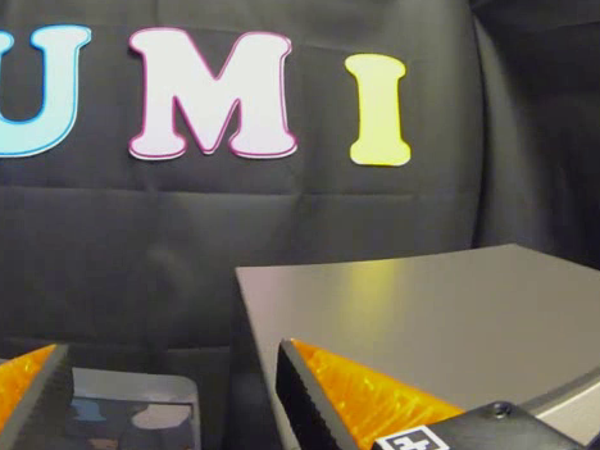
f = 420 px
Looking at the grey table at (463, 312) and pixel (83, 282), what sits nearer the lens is the grey table at (463, 312).
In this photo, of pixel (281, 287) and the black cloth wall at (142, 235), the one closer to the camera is pixel (281, 287).
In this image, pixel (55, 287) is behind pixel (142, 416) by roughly 300 mm.
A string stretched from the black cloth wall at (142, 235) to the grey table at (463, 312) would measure 641 mm.
